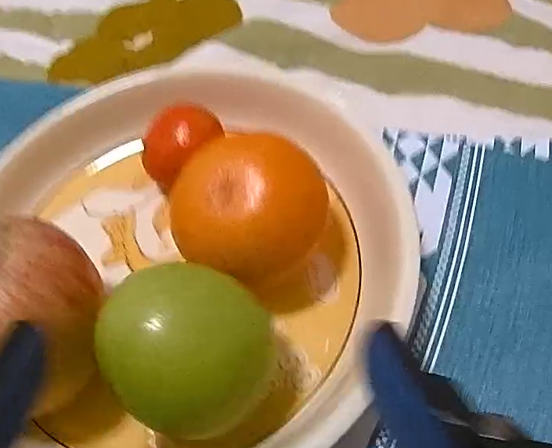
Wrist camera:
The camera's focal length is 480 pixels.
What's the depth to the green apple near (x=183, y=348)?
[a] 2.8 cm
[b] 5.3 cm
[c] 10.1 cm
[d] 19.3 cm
c
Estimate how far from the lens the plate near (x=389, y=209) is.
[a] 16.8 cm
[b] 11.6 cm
a
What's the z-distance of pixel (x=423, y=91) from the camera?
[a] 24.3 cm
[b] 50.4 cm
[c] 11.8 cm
b
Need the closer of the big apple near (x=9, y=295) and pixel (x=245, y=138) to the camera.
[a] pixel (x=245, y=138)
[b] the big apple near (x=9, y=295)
b
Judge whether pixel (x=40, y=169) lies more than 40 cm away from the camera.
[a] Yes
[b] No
b
